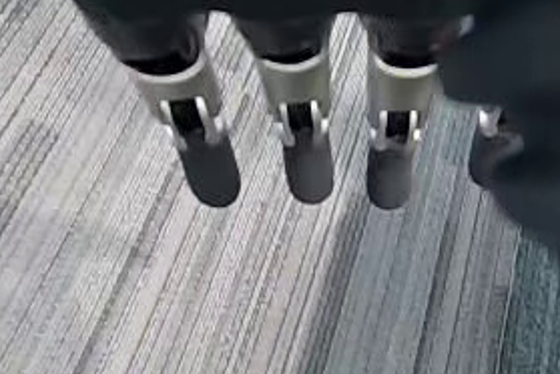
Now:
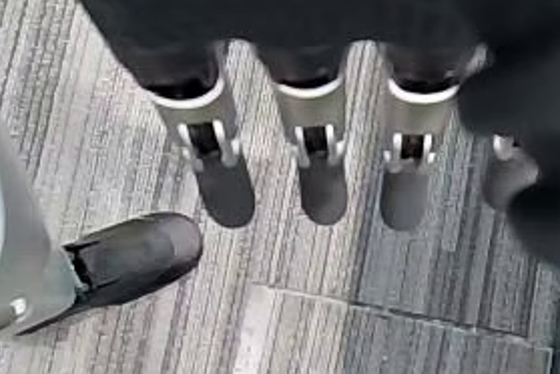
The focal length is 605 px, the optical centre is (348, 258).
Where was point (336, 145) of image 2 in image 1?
moved
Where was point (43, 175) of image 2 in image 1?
out of view
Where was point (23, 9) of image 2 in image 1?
out of view
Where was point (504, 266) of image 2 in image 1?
out of view
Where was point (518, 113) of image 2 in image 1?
on the gripper
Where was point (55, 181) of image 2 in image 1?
out of view
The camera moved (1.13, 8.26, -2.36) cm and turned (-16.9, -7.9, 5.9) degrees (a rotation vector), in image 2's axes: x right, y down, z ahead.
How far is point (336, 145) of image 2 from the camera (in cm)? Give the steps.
Same point in image 1: it moved, so can't triangulate
Depth by eye ~ 16.7 cm
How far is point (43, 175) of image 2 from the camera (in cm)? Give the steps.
Same point in image 1: out of view, so can't triangulate
Depth by eye ~ 52.6 cm
